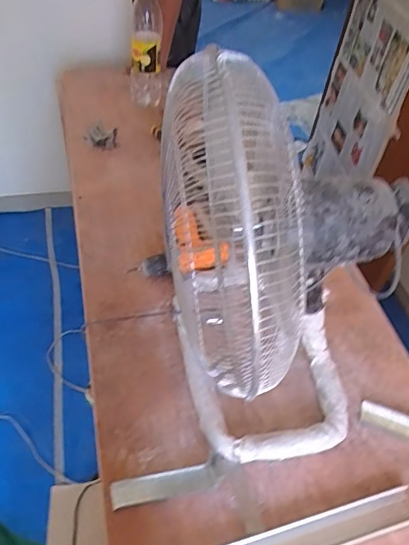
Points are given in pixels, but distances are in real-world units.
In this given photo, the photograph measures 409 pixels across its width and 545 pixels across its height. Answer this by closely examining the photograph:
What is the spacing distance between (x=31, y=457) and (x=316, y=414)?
98.8 cm

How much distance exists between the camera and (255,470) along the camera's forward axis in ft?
2.40

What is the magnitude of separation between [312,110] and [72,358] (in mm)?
1710

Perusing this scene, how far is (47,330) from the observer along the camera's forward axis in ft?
5.53

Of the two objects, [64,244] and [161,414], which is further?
[64,244]

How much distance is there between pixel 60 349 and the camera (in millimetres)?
1642

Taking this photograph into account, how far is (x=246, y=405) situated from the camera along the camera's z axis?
816 millimetres

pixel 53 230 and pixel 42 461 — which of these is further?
pixel 53 230

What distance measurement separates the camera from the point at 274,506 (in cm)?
70.4

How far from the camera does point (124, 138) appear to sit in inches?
49.54

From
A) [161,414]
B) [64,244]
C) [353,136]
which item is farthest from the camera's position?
[64,244]

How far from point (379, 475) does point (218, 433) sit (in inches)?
10.56

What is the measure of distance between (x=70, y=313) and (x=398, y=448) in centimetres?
122.2

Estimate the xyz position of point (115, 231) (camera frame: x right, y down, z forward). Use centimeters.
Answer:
(-20.2, -9.3, 105.4)

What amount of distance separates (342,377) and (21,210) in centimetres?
163.9

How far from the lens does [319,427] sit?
2.504 feet

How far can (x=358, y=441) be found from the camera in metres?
0.79

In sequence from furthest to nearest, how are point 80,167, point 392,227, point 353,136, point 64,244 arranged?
point 64,244
point 353,136
point 80,167
point 392,227

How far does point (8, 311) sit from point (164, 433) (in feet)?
3.92

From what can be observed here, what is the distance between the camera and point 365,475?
74.7 centimetres

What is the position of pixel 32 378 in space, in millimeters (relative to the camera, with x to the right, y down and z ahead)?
(-589, 362, 1572)

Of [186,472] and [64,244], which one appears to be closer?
[186,472]

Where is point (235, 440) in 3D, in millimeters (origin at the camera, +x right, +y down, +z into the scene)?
(49, 268, 738)
